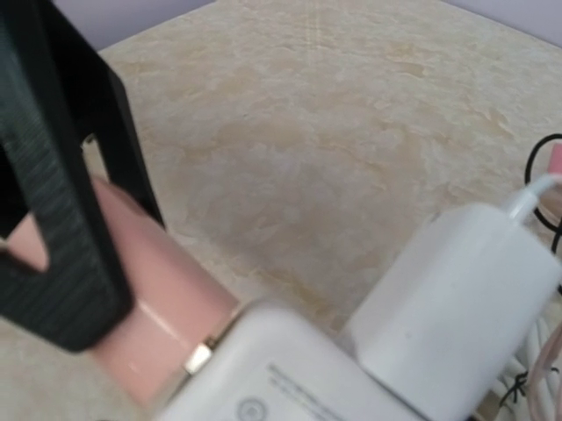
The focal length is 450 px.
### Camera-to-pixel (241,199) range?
Roughly 0.351 m

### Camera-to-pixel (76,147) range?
Roughly 0.078 m

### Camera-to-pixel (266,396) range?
Roughly 0.075 m

